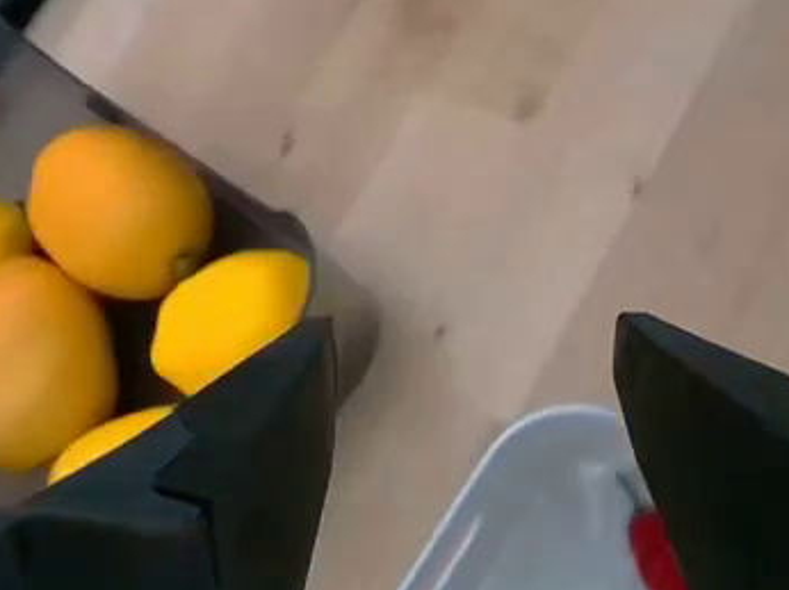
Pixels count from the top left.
> Not the length, the width: how wide is the lemons?
Maybe 6.8 cm.
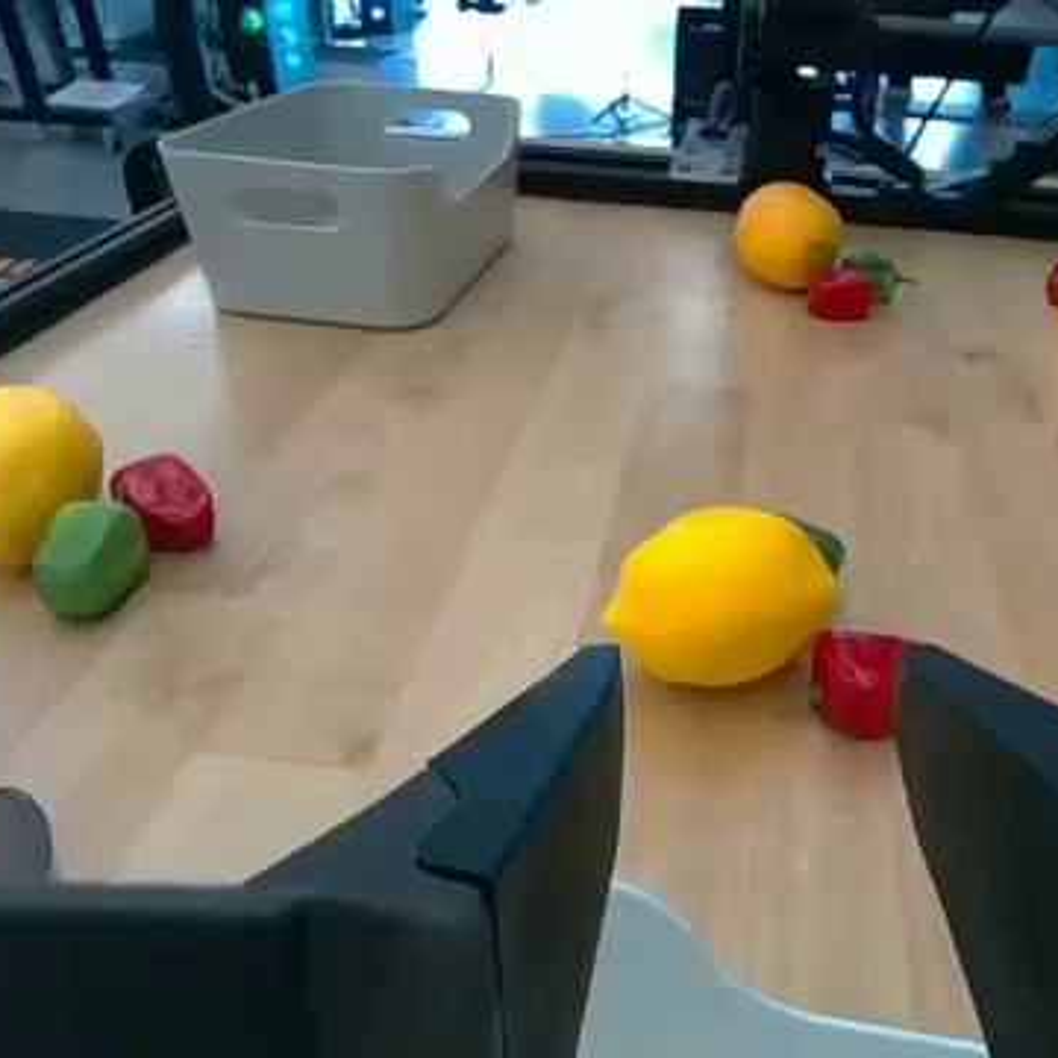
> Not the length, the width: how wide is the lemon?
Maybe 6.4 cm.
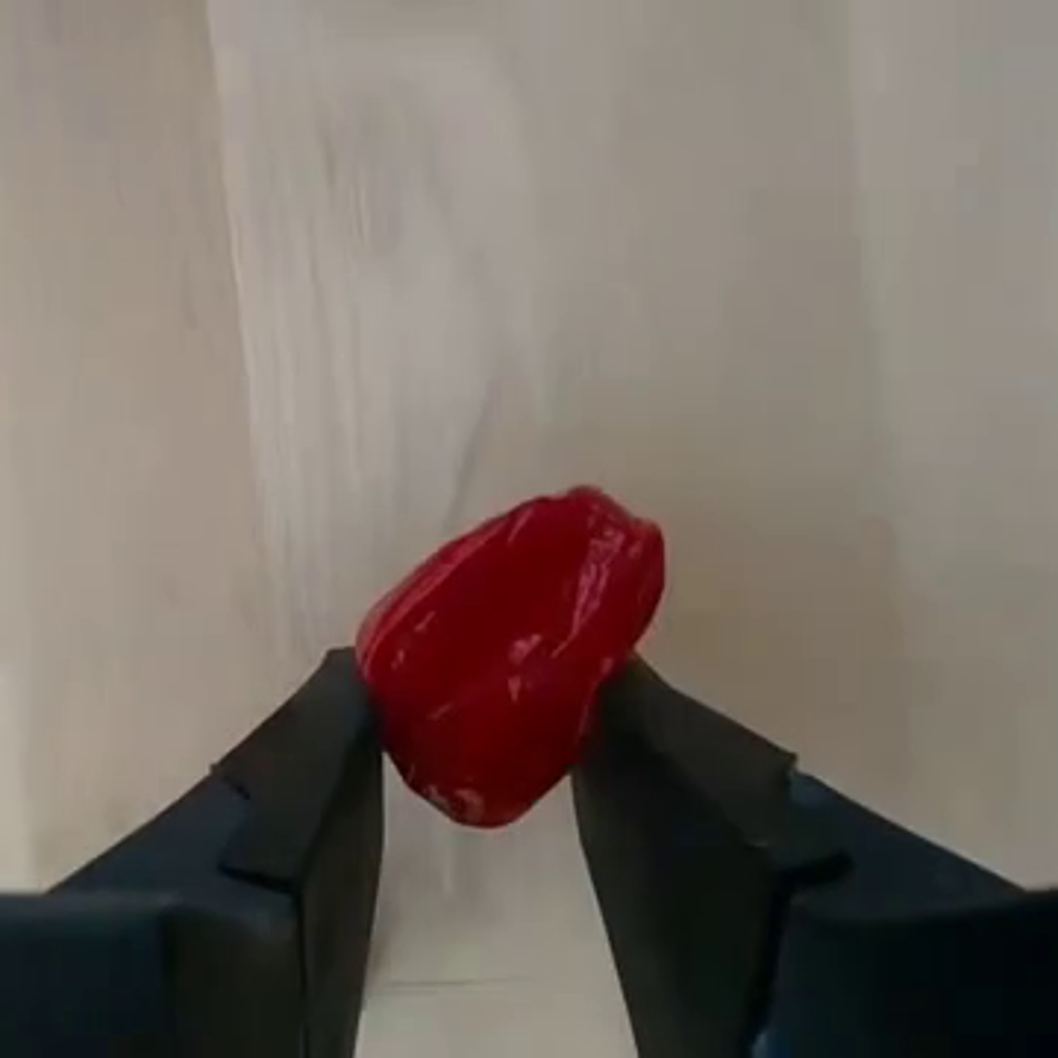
> Not the length, the width: how wide is the red berry?
Maybe 2.3 cm.
